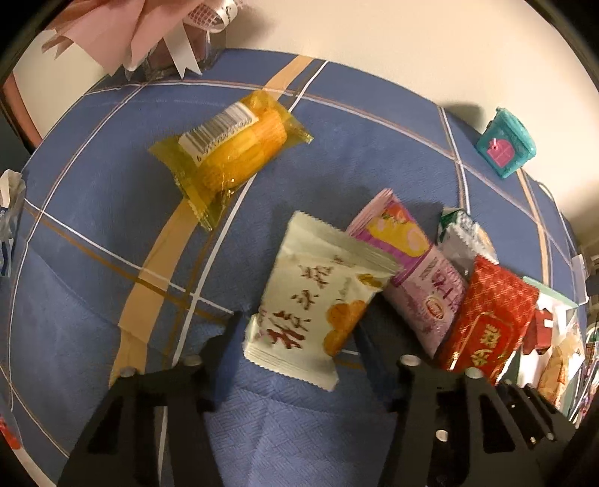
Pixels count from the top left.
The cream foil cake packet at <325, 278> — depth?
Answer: 115 millimetres
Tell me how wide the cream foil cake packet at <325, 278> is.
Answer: 50 millimetres
